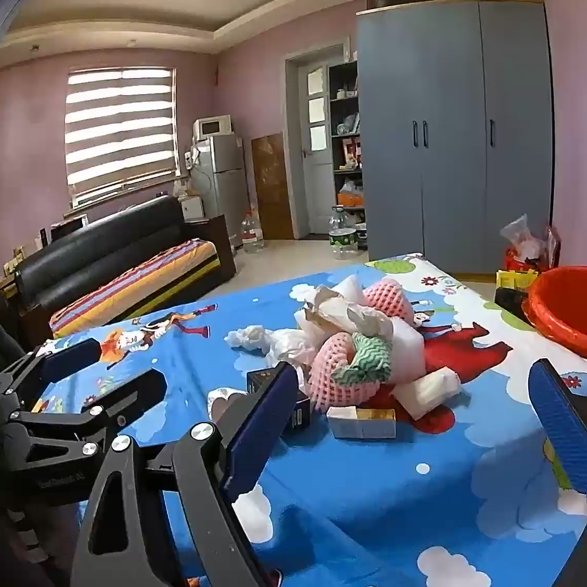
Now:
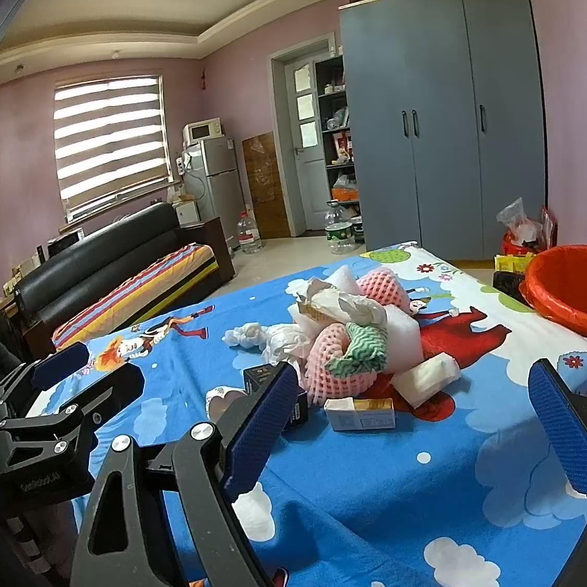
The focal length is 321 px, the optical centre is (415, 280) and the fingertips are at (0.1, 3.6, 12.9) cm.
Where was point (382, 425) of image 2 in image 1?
[383, 435]
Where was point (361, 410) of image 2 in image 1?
[363, 419]
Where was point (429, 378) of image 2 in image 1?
[431, 391]
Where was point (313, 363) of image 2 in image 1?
[318, 370]
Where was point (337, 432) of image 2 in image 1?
[338, 439]
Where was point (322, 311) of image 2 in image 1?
[328, 319]
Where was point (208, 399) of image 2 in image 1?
[211, 400]
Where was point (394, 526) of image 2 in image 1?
[390, 534]
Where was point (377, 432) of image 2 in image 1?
[378, 442]
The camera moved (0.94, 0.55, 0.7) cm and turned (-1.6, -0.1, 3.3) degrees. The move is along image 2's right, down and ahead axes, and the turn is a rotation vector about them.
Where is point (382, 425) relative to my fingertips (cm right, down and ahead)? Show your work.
Match in image 1: (383, 435)
Lens distortion: significant, but it mostly cancels in the depth
With the camera's turn undone = (383, 435) rotated by (1.6, 0.1, -3.3) degrees = (393, 426)
Shift in x = 393 − 382 = 11 px
Pixels from centre = 393 − 415 = -22 px
Depth = (focal length × move right − pixels from centre × move ahead) ÷ shift = (321 × 0.94 − (-22) × 0.7) ÷ 11 = (301.74 − (-15.4)) ÷ 11 = 317.14 ÷ 11 = 28.8 cm
Right of the camera ≈ -3.1 cm
Down from the camera ≈ 14.1 cm
Offset = (right, down, depth) − fingertips = (-3.1, 14.1, 28.8) − (0.1, 3.6, 12.9) = (-3.2, 10.5, 15.9) cm
Is that point where the fingertips would close? no
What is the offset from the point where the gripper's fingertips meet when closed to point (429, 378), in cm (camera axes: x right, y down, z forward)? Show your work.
Match in image 1: (431, 391)
Lens distortion: small
With the camera's turn undone = (431, 391) rotated by (1.6, 0.1, -3.3) degrees = (437, 380)
Shift in x = 437 − 429 = 8 px, too small to triangulate
Estimated depth ≈ 32.9 cm
Right of the camera ≈ 1.5 cm
Down from the camera ≈ 10.4 cm
Offset = (right, down, depth) − fingertips = (1.5, 10.4, 32.9) − (0.1, 3.6, 12.9) = (1.4, 6.8, 20.0) cm
Is that point where the fingertips would close? no
